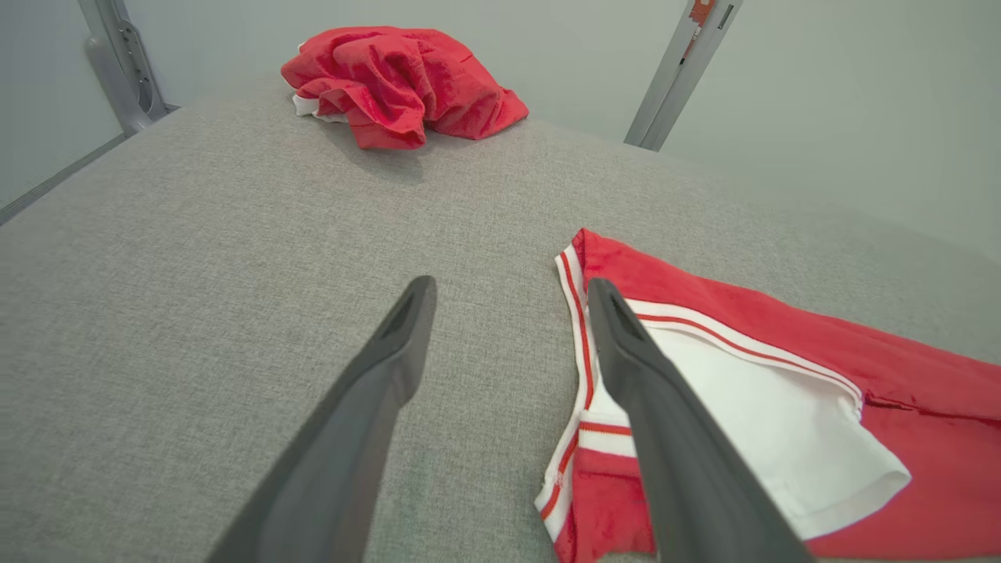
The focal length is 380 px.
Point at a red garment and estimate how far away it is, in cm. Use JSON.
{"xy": [397, 77], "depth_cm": 26.6}
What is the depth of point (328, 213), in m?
0.249
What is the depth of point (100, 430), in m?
0.149
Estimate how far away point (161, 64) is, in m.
0.734
